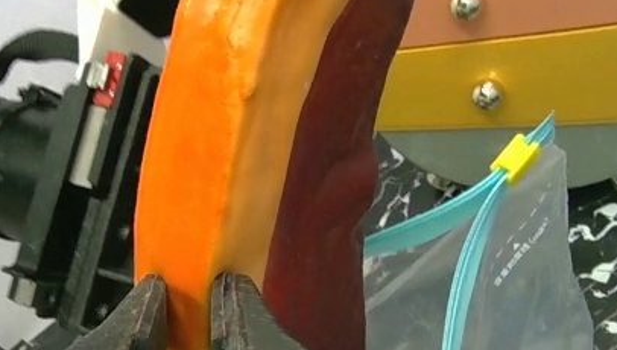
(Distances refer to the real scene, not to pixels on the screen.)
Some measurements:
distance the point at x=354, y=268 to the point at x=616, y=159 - 0.400 meters.
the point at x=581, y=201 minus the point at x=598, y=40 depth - 0.111 meters.
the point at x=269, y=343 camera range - 0.097 meters.
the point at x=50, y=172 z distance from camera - 0.223 meters.
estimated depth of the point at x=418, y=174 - 0.669 meters.
